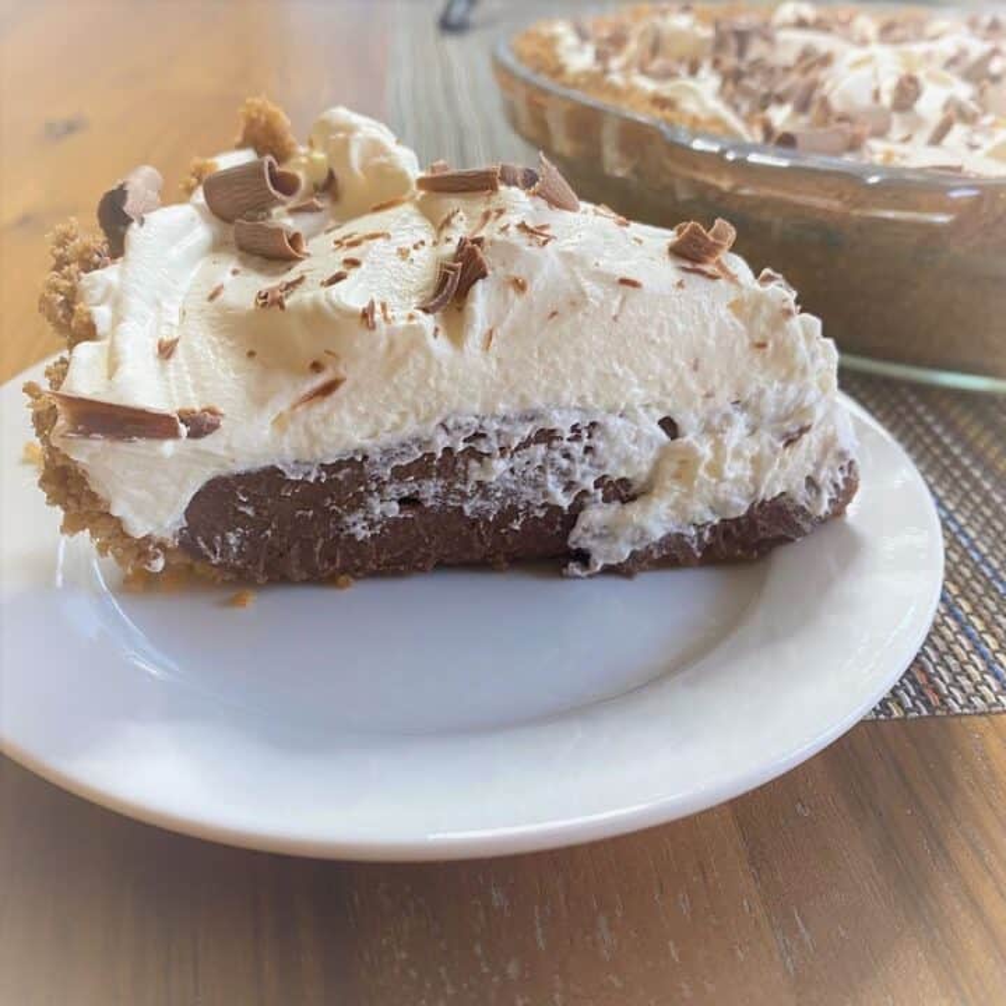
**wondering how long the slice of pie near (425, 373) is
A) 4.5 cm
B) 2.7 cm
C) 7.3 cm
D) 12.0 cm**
D

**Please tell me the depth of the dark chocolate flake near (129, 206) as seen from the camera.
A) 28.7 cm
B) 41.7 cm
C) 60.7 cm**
A

